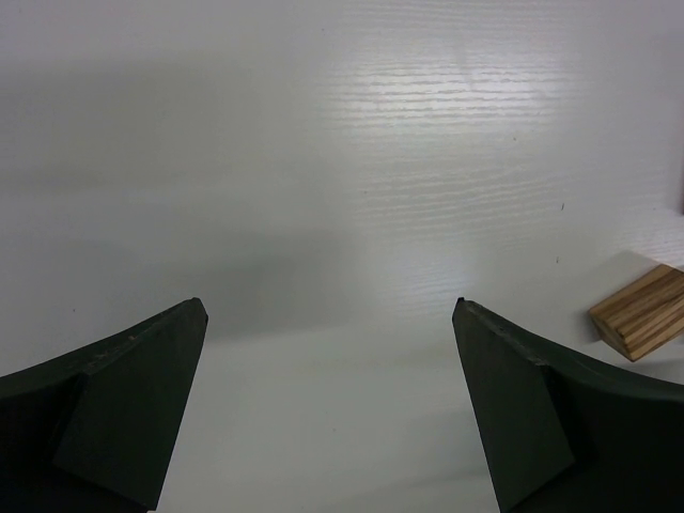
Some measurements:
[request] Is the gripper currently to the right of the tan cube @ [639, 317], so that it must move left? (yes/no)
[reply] No
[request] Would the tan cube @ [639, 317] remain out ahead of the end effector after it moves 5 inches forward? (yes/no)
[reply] No
